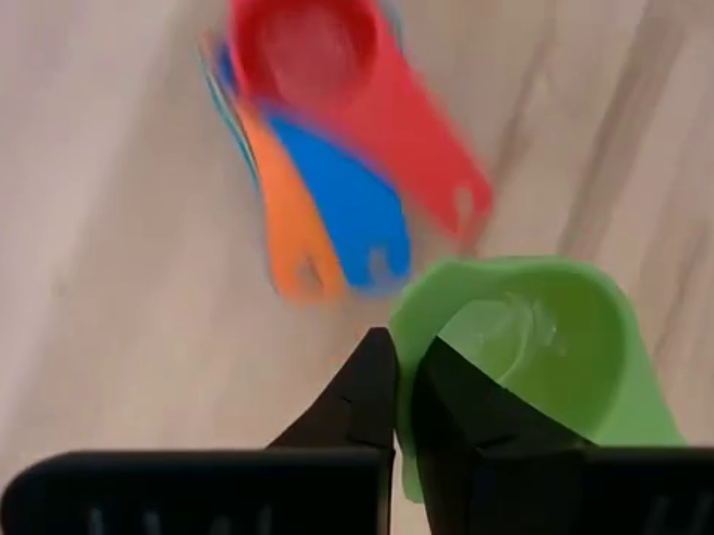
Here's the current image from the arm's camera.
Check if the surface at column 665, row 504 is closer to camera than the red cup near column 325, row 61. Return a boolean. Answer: true
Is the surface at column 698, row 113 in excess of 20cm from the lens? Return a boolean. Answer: true
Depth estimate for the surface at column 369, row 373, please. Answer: 8.1cm
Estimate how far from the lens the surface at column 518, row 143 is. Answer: 25.7cm
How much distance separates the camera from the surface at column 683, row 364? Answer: 25.4cm
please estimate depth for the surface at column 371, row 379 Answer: 7.8cm
